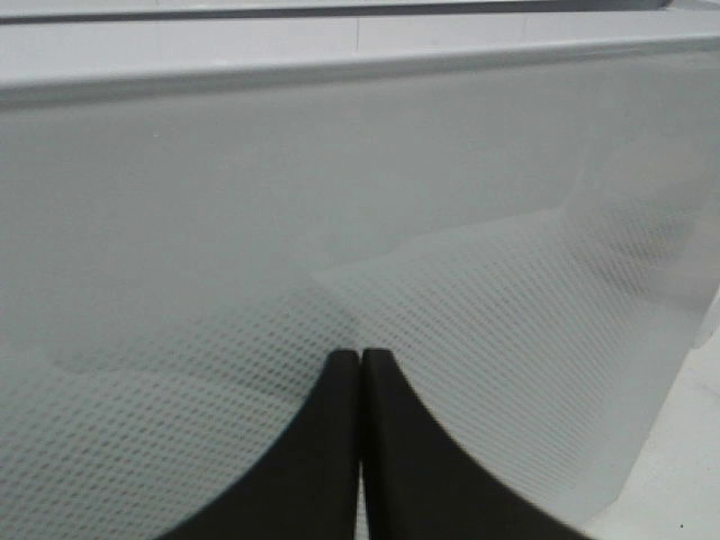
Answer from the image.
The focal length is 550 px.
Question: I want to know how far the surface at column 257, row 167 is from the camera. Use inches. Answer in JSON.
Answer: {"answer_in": 3.8}

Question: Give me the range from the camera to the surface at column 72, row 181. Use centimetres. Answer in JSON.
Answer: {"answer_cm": 8.4}

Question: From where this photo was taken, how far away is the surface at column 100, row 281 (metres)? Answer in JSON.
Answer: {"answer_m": 0.092}

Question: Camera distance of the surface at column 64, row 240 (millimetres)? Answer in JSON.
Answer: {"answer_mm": 87}

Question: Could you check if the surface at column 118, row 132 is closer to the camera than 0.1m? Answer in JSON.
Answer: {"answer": true}

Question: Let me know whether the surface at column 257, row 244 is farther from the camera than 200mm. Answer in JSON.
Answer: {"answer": false}

